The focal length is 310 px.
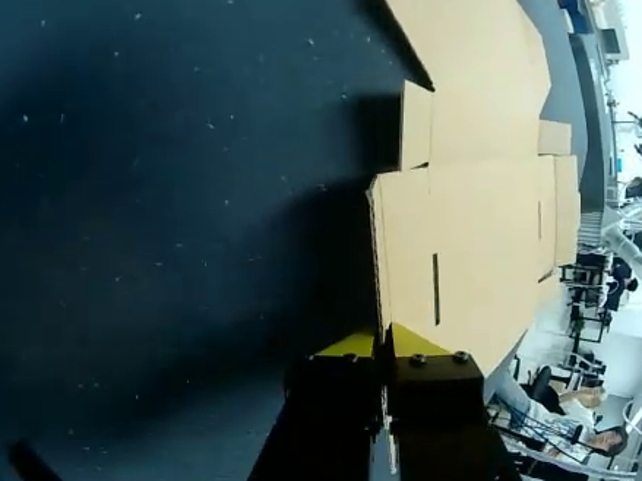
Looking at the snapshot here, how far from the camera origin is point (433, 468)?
0.048m

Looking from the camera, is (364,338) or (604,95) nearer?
(364,338)

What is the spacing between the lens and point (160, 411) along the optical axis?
8.6 cm

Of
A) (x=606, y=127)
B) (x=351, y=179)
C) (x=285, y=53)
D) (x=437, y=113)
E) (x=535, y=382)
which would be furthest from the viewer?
(x=535, y=382)

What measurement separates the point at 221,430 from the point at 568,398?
2306 millimetres

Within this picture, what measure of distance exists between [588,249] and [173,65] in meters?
2.159

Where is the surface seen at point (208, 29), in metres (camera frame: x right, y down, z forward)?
(-0.042, -0.067, 0.080)

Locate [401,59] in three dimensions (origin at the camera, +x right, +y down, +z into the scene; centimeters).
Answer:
(3.6, -8.9, 12.8)

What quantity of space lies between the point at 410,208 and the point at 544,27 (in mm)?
426

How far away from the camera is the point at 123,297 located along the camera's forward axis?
79 mm

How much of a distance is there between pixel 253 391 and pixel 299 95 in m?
0.111

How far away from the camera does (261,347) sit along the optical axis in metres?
0.107

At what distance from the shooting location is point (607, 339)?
3444 mm

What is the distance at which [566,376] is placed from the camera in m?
1.835

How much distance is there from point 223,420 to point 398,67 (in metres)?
0.171

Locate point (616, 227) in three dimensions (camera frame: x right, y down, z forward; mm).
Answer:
(1753, -41, 1217)

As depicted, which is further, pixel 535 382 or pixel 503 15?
pixel 535 382

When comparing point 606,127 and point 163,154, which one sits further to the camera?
point 606,127

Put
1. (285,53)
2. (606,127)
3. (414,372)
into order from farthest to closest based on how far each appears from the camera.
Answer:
1. (606,127)
2. (285,53)
3. (414,372)

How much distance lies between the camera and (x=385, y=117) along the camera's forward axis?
127 mm

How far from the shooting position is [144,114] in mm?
76

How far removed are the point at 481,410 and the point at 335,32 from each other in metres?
0.141

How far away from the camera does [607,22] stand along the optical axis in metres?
1.744
